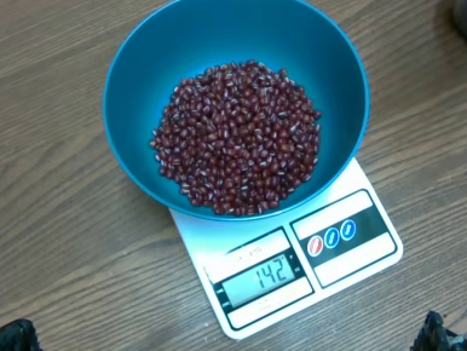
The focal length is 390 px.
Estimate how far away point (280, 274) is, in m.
0.297
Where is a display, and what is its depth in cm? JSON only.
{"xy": [270, 275], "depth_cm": 29.6}
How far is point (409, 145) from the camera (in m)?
0.342
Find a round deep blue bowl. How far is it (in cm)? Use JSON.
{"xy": [229, 23], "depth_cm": 29.2}
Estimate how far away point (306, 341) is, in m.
0.297
